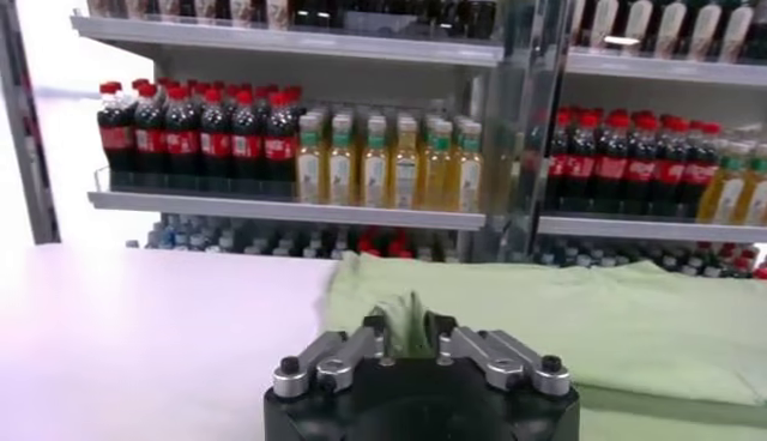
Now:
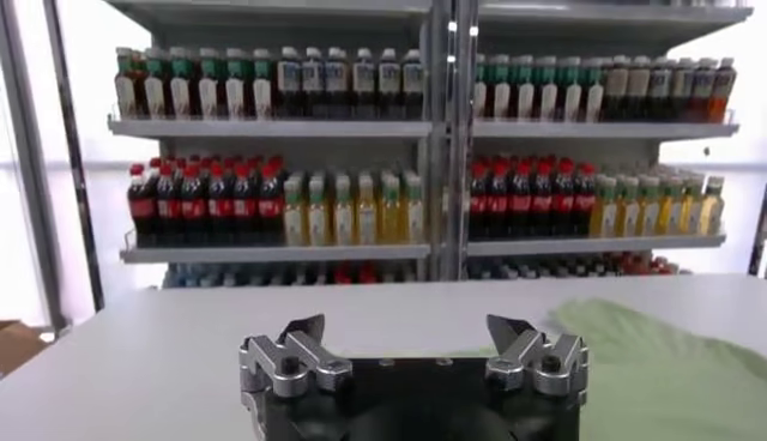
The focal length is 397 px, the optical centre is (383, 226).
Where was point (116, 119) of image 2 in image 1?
[83, 14]
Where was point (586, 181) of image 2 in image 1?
[705, 145]
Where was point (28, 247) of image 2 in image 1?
[14, 184]
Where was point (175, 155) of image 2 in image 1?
[171, 78]
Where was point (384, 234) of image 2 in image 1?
[425, 195]
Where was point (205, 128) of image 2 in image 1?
[199, 35]
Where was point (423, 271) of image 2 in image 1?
[465, 247]
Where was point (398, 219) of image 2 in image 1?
[446, 178]
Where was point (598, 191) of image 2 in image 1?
[720, 159]
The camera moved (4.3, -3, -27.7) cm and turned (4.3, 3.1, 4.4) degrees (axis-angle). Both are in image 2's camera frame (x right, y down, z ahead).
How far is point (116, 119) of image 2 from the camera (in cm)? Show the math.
Match in image 1: (83, 14)
Lens distortion: small
Corrected for the turn = (83, 14) rotated by (-4.3, -3.1, -4.4) degrees = (45, 67)
Disparity in x = 45 - 116 = -71 px
Pixels from centre = 45 - 383 = -338 px
Depth = (focal length * move right - pixels from centre * move ahead) / disparity = (397 * 4.3 - (-338) * (-27.7)) / (-71) = (1707.1 - 9362.6) / (-71) = -7655.5 / (-71) = 107.8 cm
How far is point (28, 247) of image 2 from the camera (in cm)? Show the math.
Match in image 1: (14, 184)
Lens distortion: small
Corrected for the turn = (14, 184) rotated by (-4.3, -3.1, -4.4) degrees = (-28, 243)
Disparity in x = -28 - 28 = -56 px
Pixels from centre = -28 - 383 = -411 px
Depth = (focal length * move right - pixels from centre * move ahead) / disparity = (397 * 4.3 - (-411) * (-27.7)) / (-56) = (1707.1 - 11384.7) / (-56) = -9677.6 / (-56) = 172.8 cm
